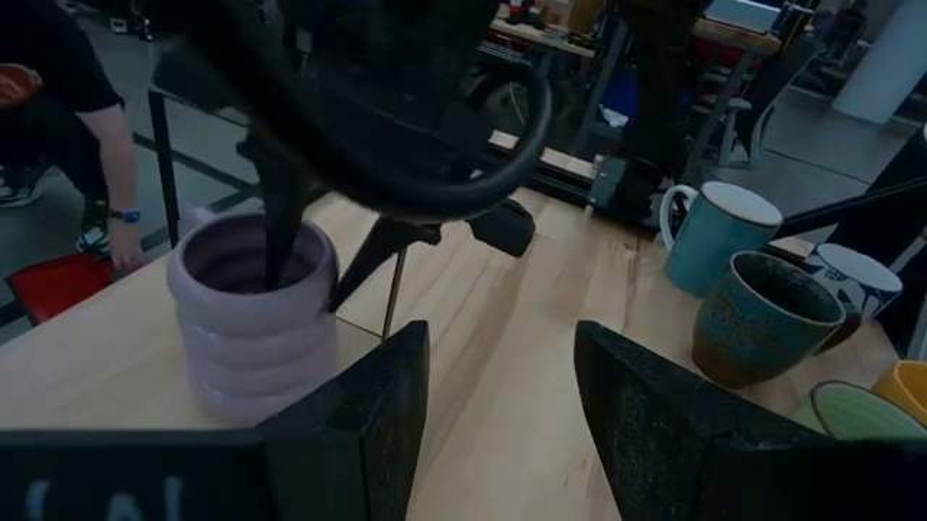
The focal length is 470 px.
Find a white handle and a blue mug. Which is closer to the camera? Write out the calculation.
White handle: pixel (681, 188), depth ≈ 61.8 cm
Blue mug: pixel (732, 222), depth ≈ 51.2 cm
Depths: 51.2 < 61.8
Closer: blue mug
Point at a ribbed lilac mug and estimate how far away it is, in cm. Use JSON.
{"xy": [258, 333], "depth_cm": 23.3}
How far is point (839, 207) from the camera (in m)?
0.578
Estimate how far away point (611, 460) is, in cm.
8.7
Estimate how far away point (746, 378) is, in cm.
43.7
